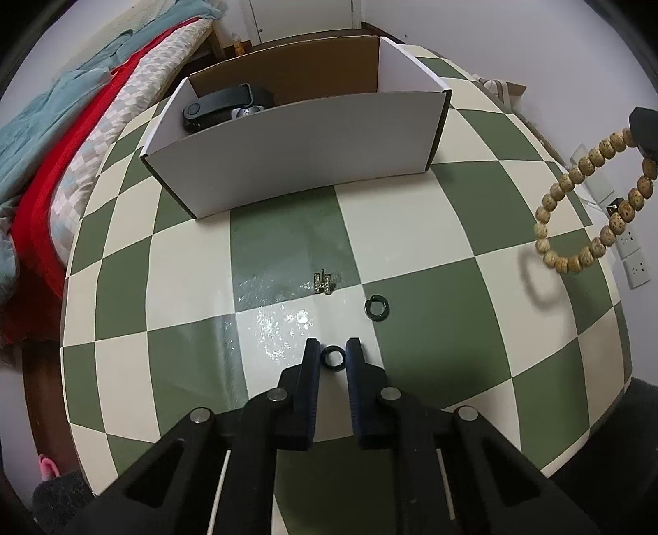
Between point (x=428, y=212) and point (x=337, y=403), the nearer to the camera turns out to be point (x=337, y=403).
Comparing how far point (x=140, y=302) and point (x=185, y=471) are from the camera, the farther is point (x=140, y=302).
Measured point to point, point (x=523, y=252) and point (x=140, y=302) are 10.9 inches apart.
